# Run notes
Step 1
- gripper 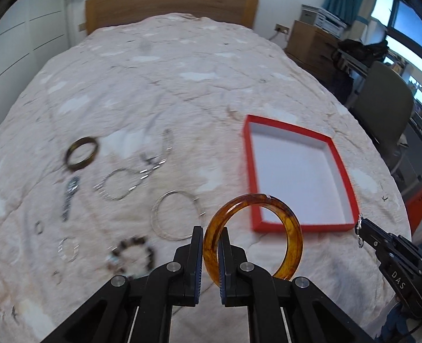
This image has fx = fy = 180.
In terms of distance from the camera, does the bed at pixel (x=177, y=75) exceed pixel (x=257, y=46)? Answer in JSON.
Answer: {"result": false}
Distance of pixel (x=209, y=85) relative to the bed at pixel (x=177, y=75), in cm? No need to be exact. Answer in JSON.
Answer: {"result_cm": 11}
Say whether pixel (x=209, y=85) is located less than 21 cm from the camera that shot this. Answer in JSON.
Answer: {"result": false}
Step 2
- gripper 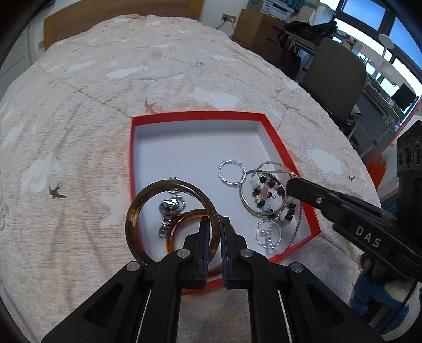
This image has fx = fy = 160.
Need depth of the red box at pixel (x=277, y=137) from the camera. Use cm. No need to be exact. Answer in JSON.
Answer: {"result_cm": 23}
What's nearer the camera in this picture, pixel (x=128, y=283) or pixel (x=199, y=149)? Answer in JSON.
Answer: {"result": "pixel (x=128, y=283)"}
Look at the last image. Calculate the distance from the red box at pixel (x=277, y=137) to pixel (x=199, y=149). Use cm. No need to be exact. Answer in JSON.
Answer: {"result_cm": 12}
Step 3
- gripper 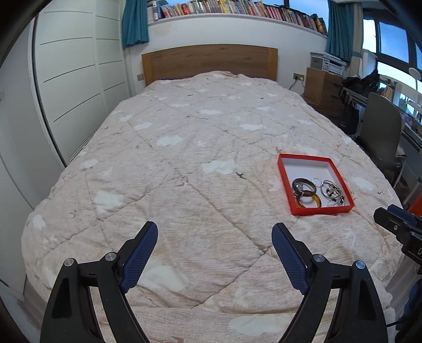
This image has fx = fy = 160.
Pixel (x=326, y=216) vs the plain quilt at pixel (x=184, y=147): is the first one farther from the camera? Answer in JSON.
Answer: {"result": false}
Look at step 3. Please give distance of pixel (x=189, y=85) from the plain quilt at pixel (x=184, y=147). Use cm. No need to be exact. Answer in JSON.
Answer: {"result_cm": 101}
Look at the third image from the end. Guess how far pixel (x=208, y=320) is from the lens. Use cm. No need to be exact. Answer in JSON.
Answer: {"result_cm": 15}
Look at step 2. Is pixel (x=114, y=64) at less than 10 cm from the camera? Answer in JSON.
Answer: {"result": false}
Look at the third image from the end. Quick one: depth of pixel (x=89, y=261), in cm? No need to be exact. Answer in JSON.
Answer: {"result_cm": 18}
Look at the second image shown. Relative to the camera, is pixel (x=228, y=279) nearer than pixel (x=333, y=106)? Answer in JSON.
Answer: {"result": true}
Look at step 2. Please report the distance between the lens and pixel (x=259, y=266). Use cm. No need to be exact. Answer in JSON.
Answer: {"result_cm": 7}
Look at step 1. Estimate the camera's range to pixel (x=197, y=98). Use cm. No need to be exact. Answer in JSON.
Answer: {"result_cm": 40}
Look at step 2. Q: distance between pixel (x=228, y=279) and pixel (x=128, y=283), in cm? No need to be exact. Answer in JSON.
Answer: {"result_cm": 5}
